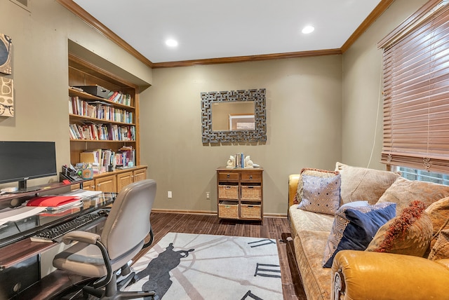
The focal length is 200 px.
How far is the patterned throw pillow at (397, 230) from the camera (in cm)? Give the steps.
Edges: (368, 245), (429, 245)
Real span ≈ 27.0 cm
Span in the image = 429 − 368 = 61 px
Distance = focal length × real span / span in the image = 200 × 27.0 / 61 = 88.5 cm
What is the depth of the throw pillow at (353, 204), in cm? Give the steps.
Edges: (340, 206), (369, 204)
Real span ≈ 20.3 cm
Span in the image = √((369 − 340)² + (206 − 204)²) = 29 px
Distance = focal length × real span / span in the image = 200 × 20.3 / 29 = 140.0 cm
